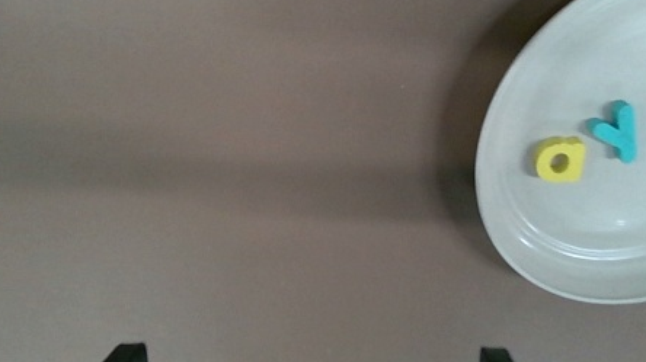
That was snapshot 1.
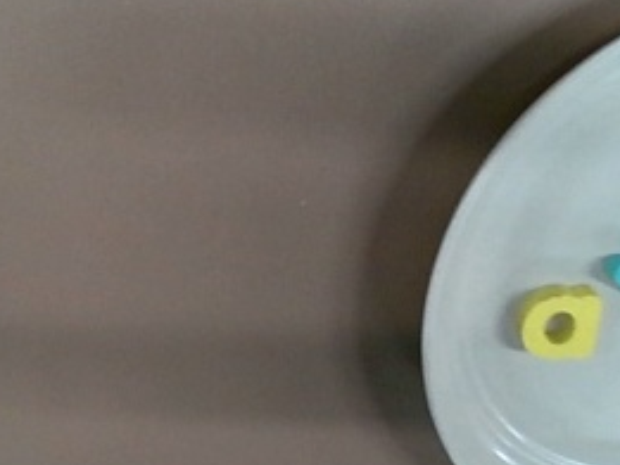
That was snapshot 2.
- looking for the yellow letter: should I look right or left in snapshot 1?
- Right.
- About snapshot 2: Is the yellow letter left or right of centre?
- Right.
